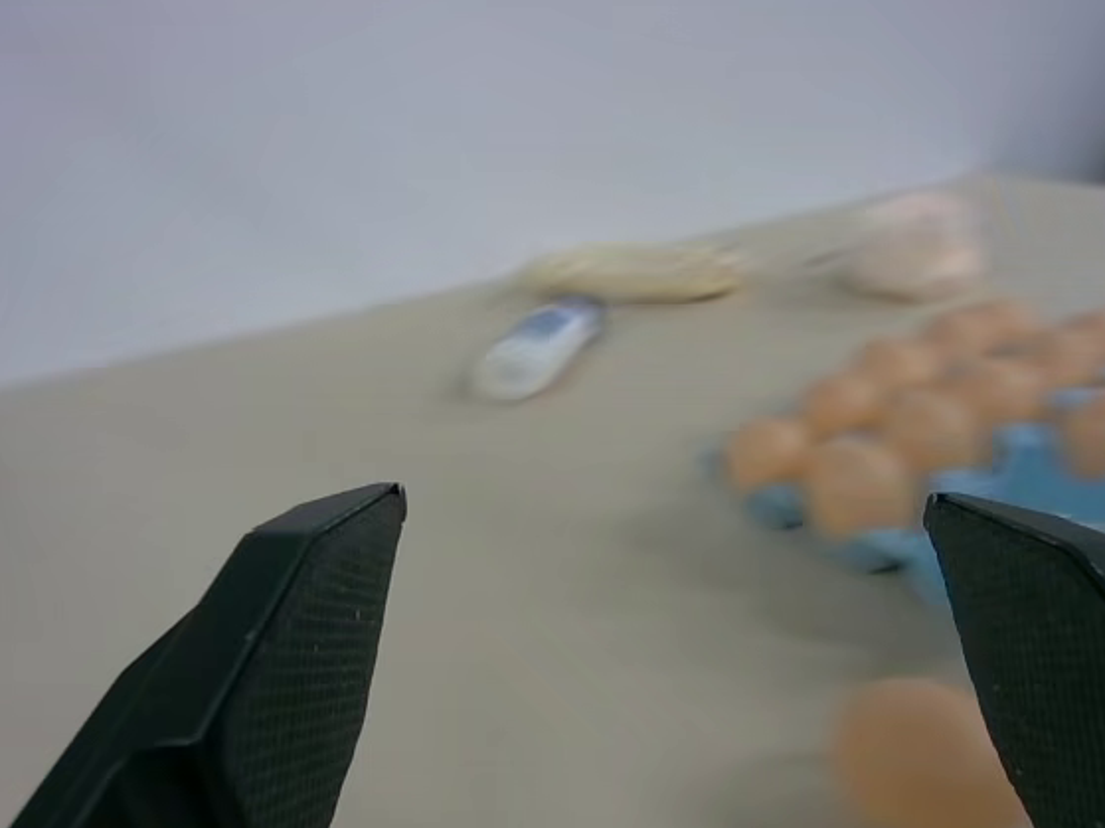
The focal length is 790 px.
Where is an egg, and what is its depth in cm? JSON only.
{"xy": [764, 453], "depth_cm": 30.3}
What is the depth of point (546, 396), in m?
0.468
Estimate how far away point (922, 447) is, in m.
0.296
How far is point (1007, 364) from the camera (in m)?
0.334
